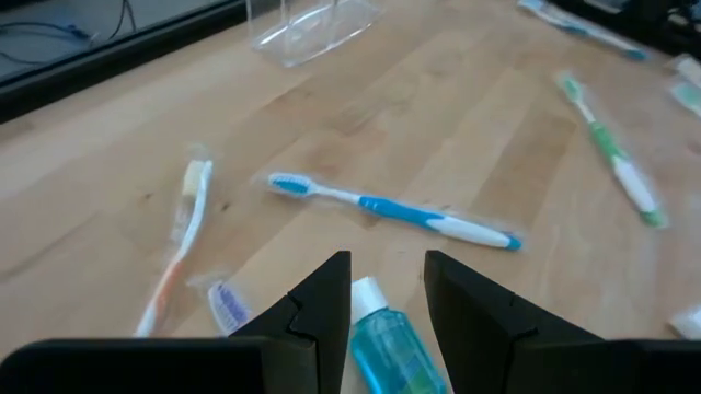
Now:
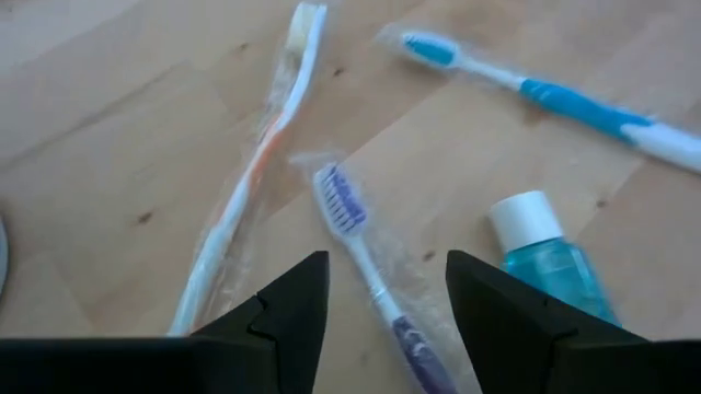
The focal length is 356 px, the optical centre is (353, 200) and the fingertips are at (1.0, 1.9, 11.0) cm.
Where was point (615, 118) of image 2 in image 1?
[421, 216]
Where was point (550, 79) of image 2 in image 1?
[379, 194]
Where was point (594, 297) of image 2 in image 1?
[414, 346]
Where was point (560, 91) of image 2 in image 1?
[383, 202]
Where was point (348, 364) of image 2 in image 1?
out of view
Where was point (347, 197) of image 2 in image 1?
[233, 306]
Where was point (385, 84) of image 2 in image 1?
[260, 214]
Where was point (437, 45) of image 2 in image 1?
[295, 181]
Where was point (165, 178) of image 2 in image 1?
[83, 313]
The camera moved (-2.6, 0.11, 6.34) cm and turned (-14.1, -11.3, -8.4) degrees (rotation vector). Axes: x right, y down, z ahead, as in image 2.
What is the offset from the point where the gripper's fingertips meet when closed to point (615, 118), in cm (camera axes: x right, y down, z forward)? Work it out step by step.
In image 1: (421, 216)
Lens distortion: small
With the camera's turn undone = (421, 216) rotated by (14.1, 11.3, 8.4) degrees = (503, 142)
Disparity in x = 503 − 615 = -112 px
Pixels from centre = 503 − 353 = 150 px
Depth = (focal length × move right − pixels from centre × move ahead) / disparity = (356 × (-2.6) − 150 × 6.34) / (-112) = (-925.6 − 951) / (-112) = -1876.6 / (-112) = 16.8 cm
Right of the camera = (x − centre x) × depth / focal length = (615 − 353) × 16.8 / 356 = 12.4 cm
Down from the camera = (y − centre y) × depth / focal length = (118 − 200) × 16.8 / 356 = -3.9 cm
Offset = (right, down, depth) − fingertips = (12.4, -3.9, 16.8) − (1.0, 1.9, 11.0) = (11.4, -5.8, 5.8) cm
Would the fingertips close on that exact spot? no
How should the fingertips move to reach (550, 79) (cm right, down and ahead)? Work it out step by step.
In image 1: (379, 194)
Lens distortion: small
With the camera's turn undone = (379, 194) rotated by (14.1, 11.3, 8.4) degrees = (461, 112)
Disparity in x = 461 − 550 = -89 px
Pixels from centre = 461 − 353 = 108 px
Depth = (focal length × move right − pixels from centre × move ahead) / disparity = (356 × (-2.6) − 108 × 6.34) / (-89) = (-925.6 − 684.72) / (-89) = -1610.32 / (-89) = 18.1 cm
Right of the camera = (x − centre x) × depth / focal length = (550 − 353) × 18.1 / 356 = 10.0 cm
Down from the camera = (y − centre y) × depth / focal length = (79 − 200) × 18.1 / 356 = -6.2 cm
Offset = (right, down, depth) − fingertips = (10.0, -6.2, 18.1) − (1.0, 1.9, 11.0) = (9.0, -8.1, 7.1) cm
Would the fingertips close on that exact spot? no
